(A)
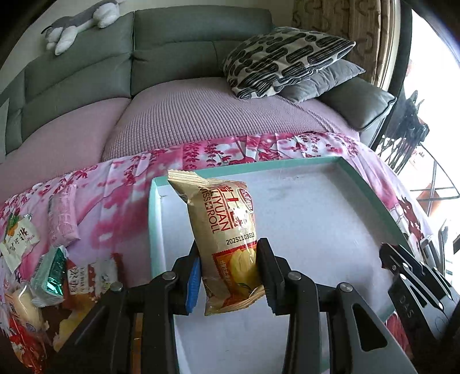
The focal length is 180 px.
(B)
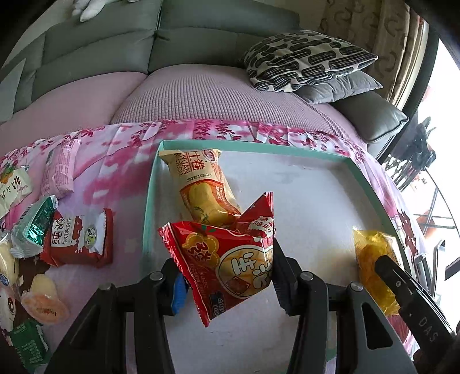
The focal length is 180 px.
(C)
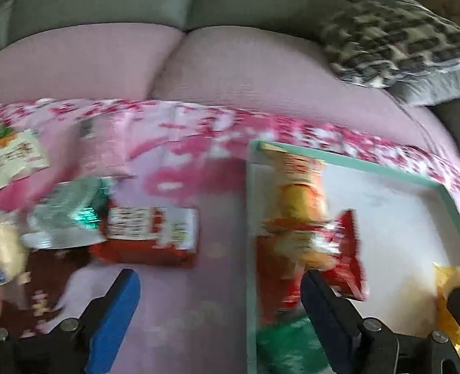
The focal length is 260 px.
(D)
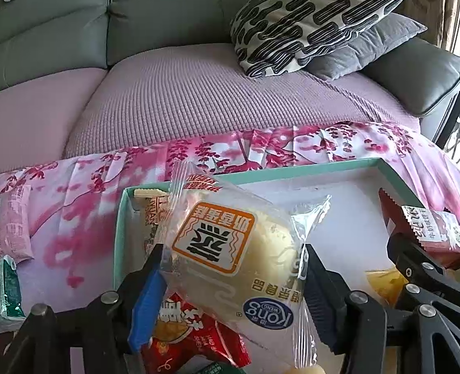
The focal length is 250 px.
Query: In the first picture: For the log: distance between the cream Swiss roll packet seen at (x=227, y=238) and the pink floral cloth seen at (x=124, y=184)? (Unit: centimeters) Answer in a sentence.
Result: The direct distance between the cream Swiss roll packet seen at (x=227, y=238) and the pink floral cloth seen at (x=124, y=184) works out to 19.8 cm.
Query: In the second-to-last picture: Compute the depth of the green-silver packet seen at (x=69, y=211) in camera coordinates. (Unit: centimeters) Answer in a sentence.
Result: Looking through the camera, the green-silver packet seen at (x=69, y=211) is about 15.2 cm away.
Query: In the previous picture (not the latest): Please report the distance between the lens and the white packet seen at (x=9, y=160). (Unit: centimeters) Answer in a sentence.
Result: From the look of it, the white packet seen at (x=9, y=160) is 19.2 cm from the camera.
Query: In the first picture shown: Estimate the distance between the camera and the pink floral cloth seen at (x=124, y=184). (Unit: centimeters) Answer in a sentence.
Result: The pink floral cloth seen at (x=124, y=184) appears at a camera distance of 21.8 cm.
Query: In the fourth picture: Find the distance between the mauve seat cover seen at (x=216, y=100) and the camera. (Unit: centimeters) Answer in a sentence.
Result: The image puts the mauve seat cover seen at (x=216, y=100) at a depth of 39.9 cm.
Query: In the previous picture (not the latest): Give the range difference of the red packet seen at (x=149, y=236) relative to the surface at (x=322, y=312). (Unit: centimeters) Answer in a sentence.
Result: How much farther the red packet seen at (x=149, y=236) is than the surface at (x=322, y=312) from the camera: 9.1 cm.
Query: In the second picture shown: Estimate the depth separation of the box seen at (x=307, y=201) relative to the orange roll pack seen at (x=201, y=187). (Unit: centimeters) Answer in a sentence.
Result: The range offset of the box seen at (x=307, y=201) beyond the orange roll pack seen at (x=201, y=187) is 6.4 cm.
